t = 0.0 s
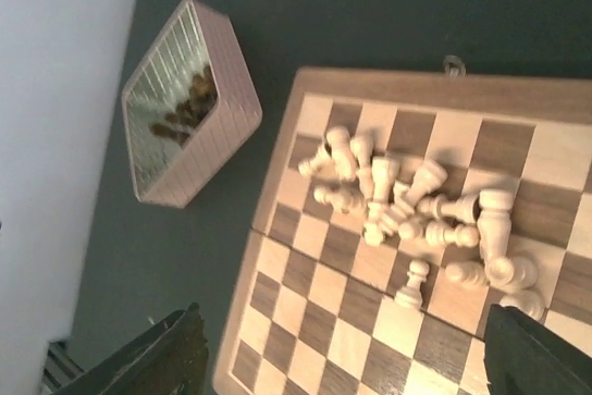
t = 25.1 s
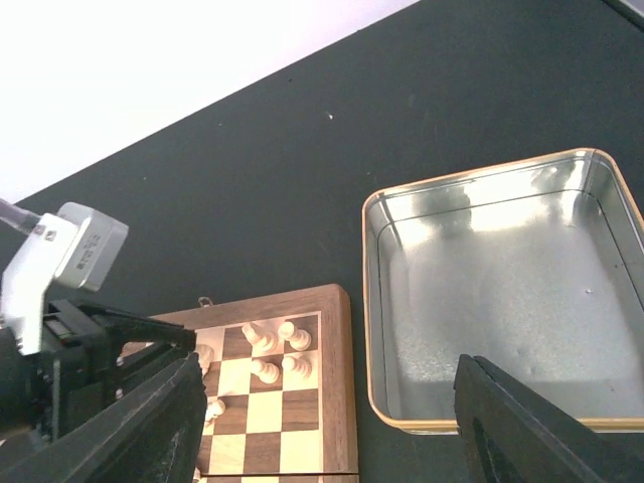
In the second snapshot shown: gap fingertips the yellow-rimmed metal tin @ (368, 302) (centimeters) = 20
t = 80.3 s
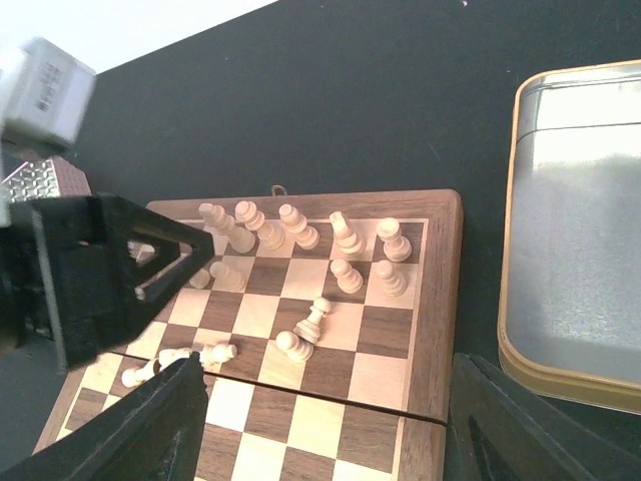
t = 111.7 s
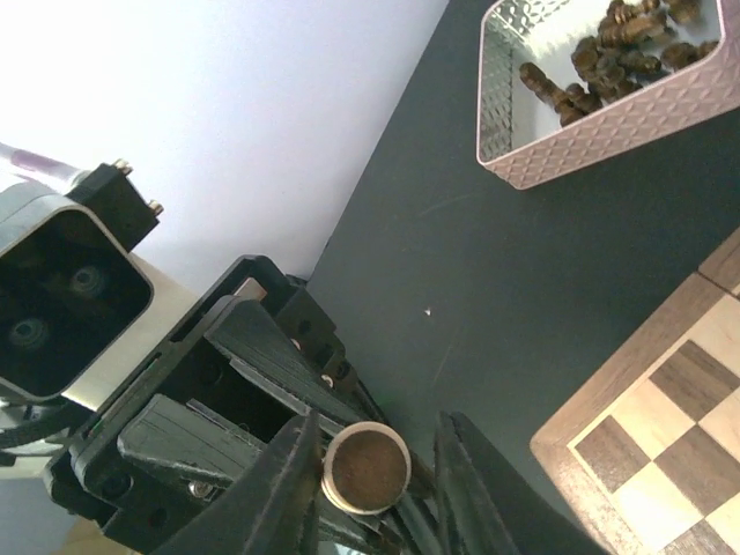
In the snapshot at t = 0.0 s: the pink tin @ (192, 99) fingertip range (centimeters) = 44
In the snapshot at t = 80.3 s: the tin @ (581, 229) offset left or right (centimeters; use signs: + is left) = -16
